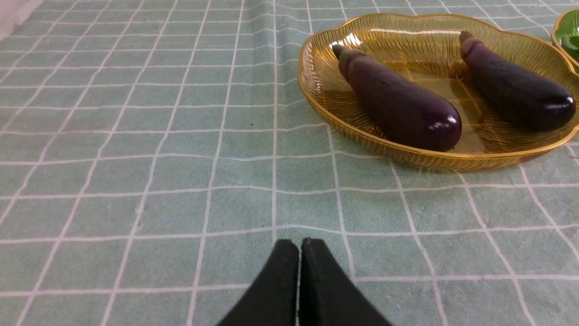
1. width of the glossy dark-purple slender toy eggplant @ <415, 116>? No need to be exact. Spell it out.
Forty-five millimetres.
